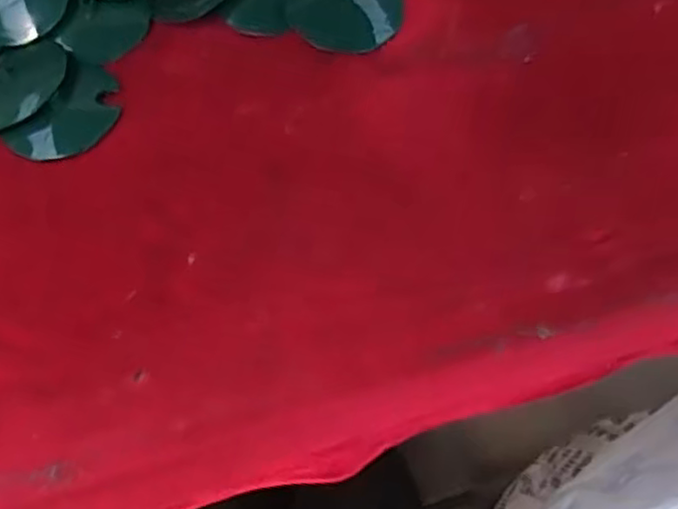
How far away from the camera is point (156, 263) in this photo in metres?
0.366

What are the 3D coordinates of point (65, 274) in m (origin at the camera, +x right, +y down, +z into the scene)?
(-0.150, 0.011, 0.368)

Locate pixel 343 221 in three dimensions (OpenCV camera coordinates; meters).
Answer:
(0.002, -0.018, 0.377)

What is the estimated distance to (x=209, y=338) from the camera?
343 millimetres

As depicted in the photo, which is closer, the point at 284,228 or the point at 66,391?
the point at 66,391

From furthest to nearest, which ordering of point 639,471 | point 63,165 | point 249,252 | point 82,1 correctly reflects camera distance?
point 639,471, point 82,1, point 63,165, point 249,252

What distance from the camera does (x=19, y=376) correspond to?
0.338 m

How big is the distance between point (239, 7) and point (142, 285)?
20.7cm

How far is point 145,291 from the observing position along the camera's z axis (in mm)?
358

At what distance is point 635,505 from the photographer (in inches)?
18.43

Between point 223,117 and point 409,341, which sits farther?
point 223,117

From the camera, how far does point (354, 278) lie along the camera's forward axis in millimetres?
359

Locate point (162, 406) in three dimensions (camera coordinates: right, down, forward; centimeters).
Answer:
(-8.6, 7.4, 32.9)

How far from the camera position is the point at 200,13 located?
1.498 ft

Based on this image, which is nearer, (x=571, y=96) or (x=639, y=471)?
(x=571, y=96)

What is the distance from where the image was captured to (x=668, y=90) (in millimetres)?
413

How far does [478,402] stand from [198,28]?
296 millimetres

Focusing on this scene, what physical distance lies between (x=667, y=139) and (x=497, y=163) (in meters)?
0.094

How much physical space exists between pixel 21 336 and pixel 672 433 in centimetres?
44.6

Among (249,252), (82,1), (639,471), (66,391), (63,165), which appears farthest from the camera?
(639,471)

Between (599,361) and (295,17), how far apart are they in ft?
0.922

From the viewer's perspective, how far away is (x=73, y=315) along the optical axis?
13.93 inches

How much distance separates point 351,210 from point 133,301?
0.127 m
